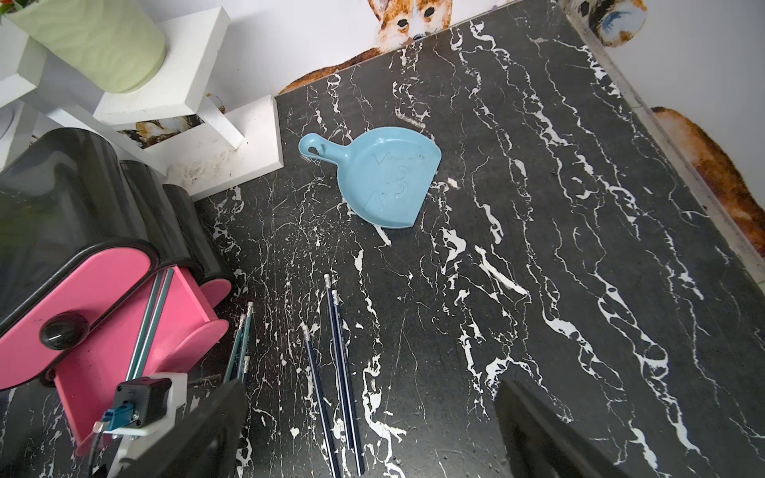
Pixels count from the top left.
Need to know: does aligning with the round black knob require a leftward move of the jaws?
Yes.
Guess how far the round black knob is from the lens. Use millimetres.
240 mm.
